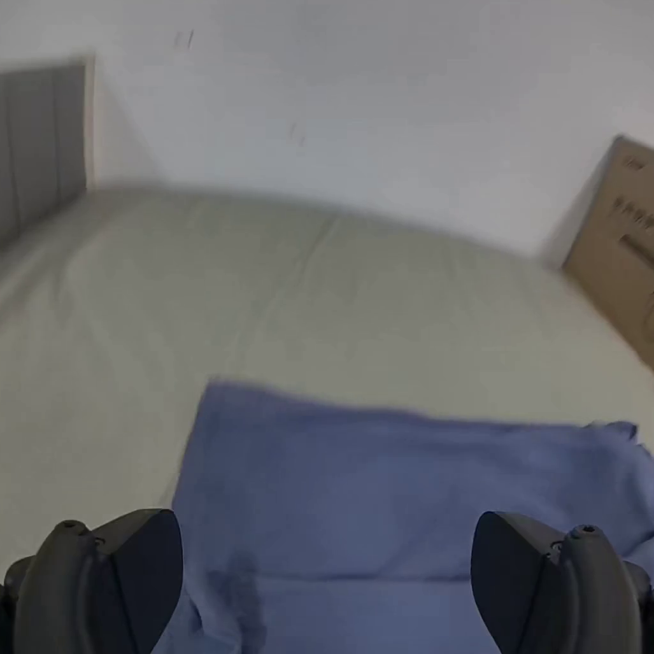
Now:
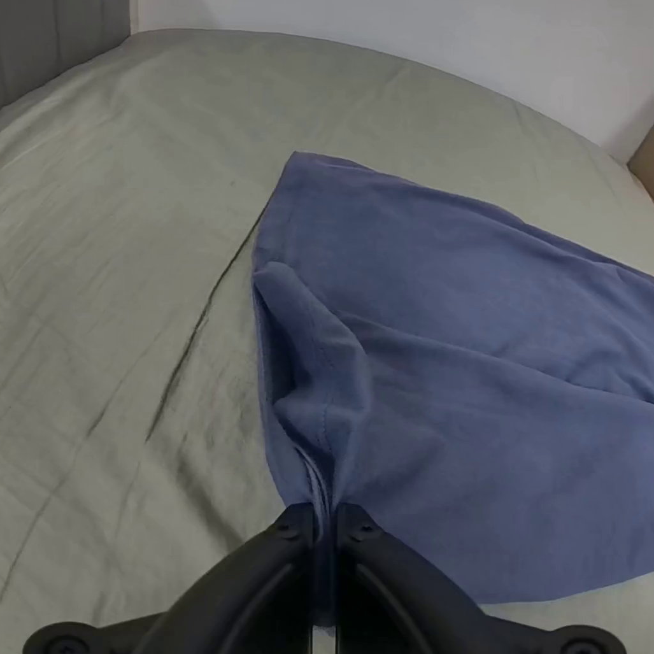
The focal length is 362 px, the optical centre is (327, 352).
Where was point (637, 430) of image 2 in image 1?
hidden
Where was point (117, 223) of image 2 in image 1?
[67, 461]
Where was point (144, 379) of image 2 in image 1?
hidden
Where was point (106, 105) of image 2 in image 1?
[54, 303]
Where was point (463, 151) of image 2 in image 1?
[379, 331]
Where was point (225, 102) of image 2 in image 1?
[158, 307]
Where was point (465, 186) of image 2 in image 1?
[374, 379]
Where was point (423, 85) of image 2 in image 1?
[350, 244]
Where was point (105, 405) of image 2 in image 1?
hidden
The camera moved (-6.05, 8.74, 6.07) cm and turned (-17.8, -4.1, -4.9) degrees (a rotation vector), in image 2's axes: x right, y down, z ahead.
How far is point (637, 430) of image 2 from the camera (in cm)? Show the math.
Match in image 1: hidden, so can't triangulate
Depth ≈ 20.4 cm
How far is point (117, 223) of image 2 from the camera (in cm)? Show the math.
Match in image 1: (67, 461)
Lens distortion: too large to triangulate
Depth ≈ 22.9 cm
